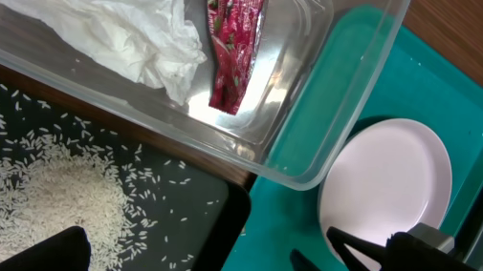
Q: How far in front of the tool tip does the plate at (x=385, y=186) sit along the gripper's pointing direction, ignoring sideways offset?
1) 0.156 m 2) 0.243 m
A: 2) 0.243 m
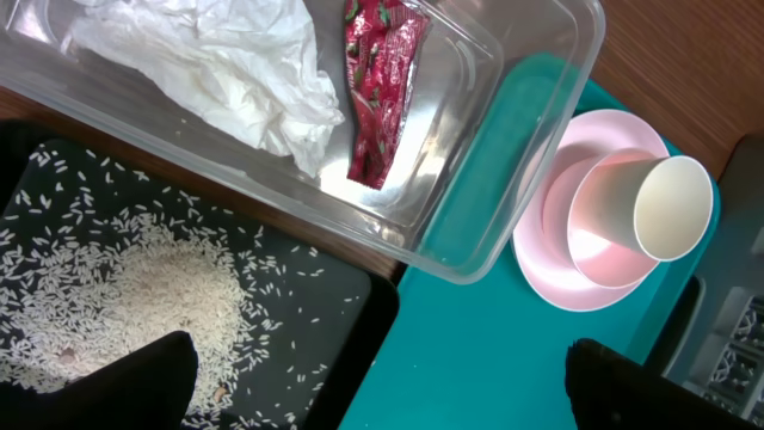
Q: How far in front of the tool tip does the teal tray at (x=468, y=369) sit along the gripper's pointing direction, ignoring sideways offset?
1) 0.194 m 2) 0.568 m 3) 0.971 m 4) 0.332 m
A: 1) 0.194 m
